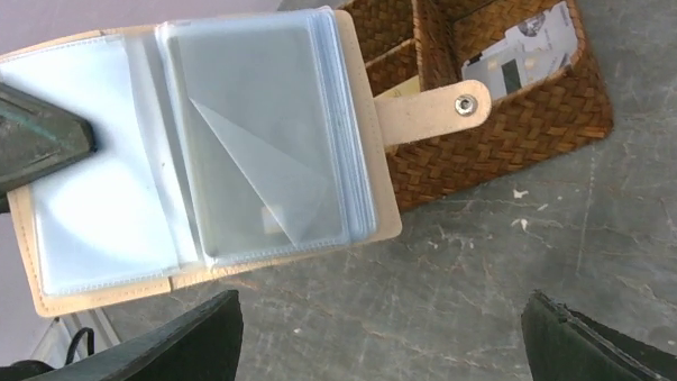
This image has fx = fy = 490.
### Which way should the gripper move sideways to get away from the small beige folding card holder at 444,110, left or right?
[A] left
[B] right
A

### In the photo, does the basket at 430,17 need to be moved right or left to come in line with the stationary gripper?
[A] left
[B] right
A

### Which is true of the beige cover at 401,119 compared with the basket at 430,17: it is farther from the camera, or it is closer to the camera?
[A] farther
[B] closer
B

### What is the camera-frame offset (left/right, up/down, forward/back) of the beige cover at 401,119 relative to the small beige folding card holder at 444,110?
Left 2 cm; down 0 cm; back 0 cm.

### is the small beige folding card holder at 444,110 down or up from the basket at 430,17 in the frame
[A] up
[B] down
B

